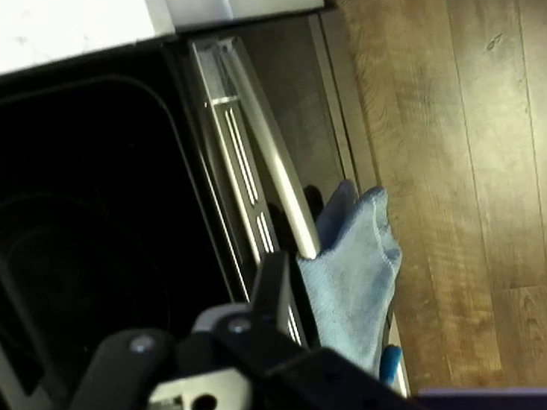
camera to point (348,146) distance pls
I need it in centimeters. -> approximately 116.7 cm
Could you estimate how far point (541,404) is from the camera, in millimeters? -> approximately 90 mm
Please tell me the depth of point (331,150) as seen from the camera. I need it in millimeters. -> approximately 1020 mm
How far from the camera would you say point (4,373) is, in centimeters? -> approximately 71.5 cm
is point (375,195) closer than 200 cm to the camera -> yep
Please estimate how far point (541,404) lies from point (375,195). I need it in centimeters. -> approximately 73.1 cm
